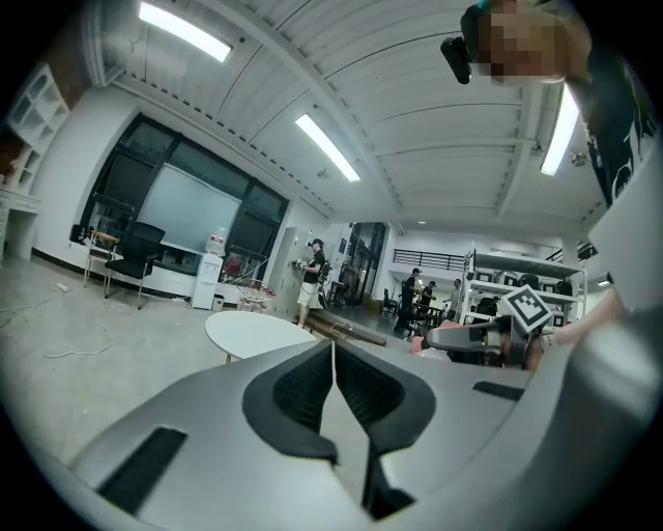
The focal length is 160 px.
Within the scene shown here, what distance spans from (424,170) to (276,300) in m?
3.301

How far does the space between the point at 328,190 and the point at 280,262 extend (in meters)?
1.877

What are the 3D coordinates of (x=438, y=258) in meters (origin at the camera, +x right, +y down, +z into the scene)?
(3.858, -0.233, 5.052)

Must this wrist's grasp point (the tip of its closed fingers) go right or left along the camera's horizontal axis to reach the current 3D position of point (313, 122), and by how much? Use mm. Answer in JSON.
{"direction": "left", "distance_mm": 209}

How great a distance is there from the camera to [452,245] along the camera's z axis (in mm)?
4878

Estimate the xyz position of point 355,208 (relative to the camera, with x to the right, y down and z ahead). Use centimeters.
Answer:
(58.6, -139.7, 374.3)

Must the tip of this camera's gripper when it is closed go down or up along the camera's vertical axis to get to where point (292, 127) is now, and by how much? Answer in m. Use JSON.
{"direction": "up", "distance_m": 2.020}

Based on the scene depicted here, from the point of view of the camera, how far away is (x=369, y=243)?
5.275 m

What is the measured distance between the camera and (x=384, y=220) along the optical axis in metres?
3.309

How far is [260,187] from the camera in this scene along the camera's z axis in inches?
116.87

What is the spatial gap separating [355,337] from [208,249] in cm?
284.2

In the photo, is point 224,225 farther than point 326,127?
Yes

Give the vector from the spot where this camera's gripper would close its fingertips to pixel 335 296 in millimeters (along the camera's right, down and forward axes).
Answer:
(80, 893, 4615)

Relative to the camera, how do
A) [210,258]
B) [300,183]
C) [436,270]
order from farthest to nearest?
1. [436,270]
2. [300,183]
3. [210,258]

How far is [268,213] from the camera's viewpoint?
3.267 metres

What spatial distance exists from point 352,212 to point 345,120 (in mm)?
2459

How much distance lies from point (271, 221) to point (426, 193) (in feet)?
10.299

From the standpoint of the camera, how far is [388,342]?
269.9 centimetres

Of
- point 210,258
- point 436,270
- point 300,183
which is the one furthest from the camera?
point 436,270

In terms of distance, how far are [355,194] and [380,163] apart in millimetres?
1076

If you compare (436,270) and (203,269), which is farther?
(436,270)

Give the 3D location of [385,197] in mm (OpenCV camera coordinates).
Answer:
(1083, -1368, 2936)

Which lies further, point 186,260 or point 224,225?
point 224,225

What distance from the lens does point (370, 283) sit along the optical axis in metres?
5.649

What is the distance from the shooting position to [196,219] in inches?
85.03

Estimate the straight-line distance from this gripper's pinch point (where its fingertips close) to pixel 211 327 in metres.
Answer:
0.622

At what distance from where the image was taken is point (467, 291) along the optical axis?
1640 mm
